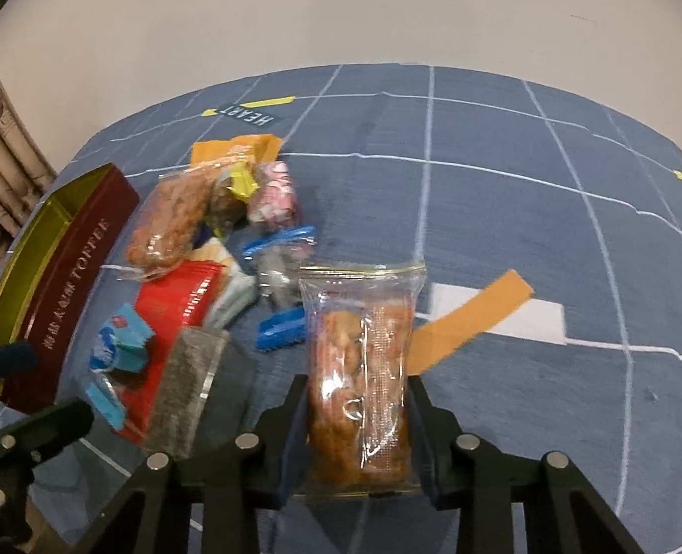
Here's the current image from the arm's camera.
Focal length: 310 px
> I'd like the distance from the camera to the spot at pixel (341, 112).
Roughly 27.0 cm.
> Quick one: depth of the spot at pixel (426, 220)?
Roughly 17.5 cm.
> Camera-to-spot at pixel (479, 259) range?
Roughly 15.4 cm.
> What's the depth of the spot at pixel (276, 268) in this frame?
Roughly 14.6 cm.
